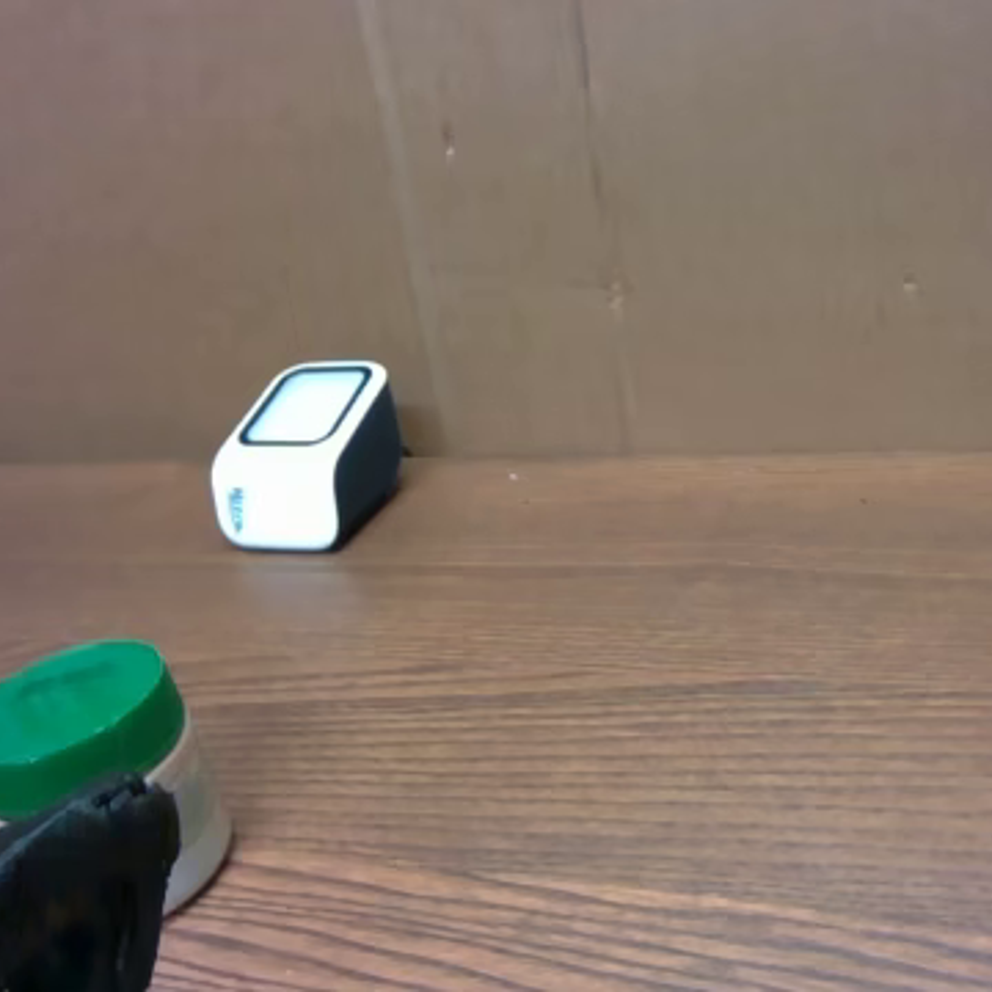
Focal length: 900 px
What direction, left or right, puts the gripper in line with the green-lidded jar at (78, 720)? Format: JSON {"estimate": "left"}
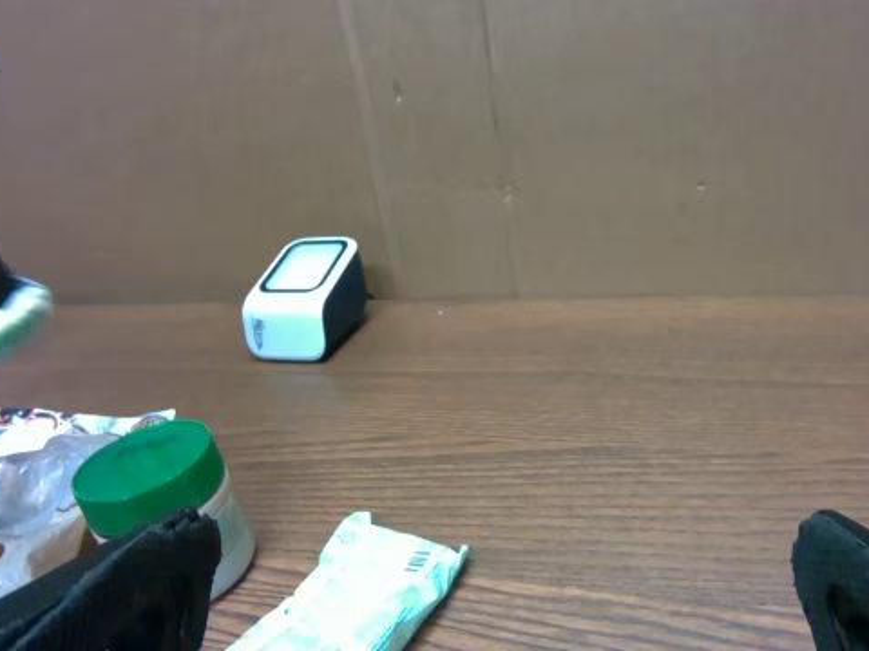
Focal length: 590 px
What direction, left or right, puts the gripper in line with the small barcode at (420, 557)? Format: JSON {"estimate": "left"}
